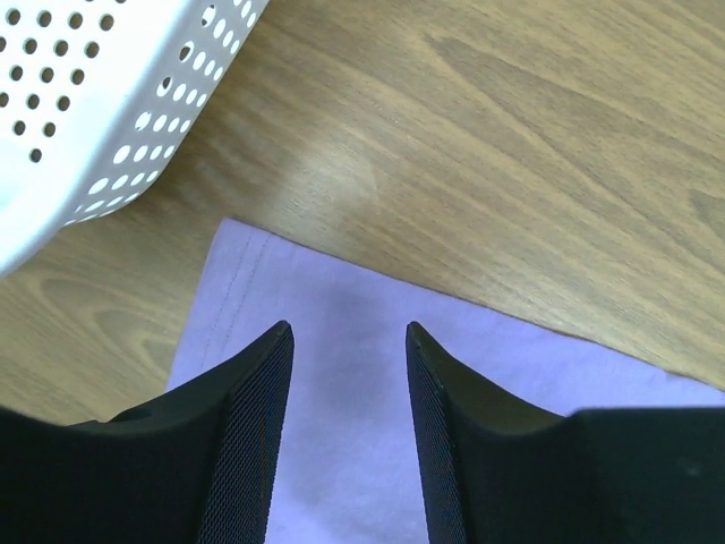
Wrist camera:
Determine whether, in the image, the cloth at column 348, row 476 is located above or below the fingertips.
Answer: The cloth at column 348, row 476 appears below the fingertips in the image.
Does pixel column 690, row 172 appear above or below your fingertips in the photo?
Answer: In the photo, pixel column 690, row 172 is above the fingertips.
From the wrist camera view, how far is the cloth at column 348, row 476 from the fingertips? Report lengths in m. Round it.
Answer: About 0.08 m from the cloth at column 348, row 476.
